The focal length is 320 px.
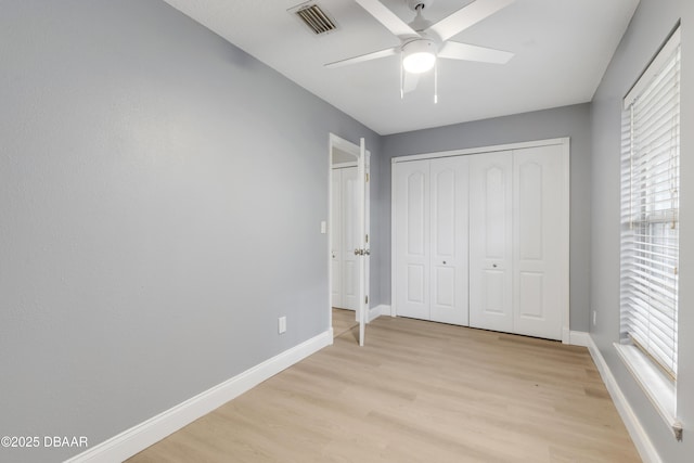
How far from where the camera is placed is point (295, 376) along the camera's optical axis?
2.58m

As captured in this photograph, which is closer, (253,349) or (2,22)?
(2,22)

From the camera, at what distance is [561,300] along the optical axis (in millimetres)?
3379

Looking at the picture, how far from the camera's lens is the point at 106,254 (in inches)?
63.0

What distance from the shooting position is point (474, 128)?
3785 millimetres

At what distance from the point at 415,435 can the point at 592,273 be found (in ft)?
7.93

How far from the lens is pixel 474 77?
2.69 m

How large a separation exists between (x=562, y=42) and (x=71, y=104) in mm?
2907

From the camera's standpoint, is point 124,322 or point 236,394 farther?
point 236,394

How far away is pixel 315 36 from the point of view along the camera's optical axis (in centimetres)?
213

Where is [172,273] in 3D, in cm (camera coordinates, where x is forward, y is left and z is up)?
(190, 103, -25)

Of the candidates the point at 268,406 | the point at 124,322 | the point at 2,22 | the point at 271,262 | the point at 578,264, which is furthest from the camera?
the point at 578,264

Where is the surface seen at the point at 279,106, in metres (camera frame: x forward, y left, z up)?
(2.68, 0.56, 1.04)

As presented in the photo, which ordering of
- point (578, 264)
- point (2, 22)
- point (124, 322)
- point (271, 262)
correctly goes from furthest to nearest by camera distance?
point (578, 264) > point (271, 262) > point (124, 322) > point (2, 22)

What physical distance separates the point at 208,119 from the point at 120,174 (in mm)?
672

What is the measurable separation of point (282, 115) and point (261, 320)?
5.54 ft

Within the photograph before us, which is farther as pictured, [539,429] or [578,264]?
[578,264]

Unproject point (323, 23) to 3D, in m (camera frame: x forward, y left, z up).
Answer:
(1.99, 0.14, 1.29)

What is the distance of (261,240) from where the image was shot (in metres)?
2.51

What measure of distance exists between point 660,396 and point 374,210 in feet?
10.4

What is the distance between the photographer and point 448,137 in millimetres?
3947

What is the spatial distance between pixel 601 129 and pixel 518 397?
228 cm

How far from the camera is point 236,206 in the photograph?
2299 millimetres
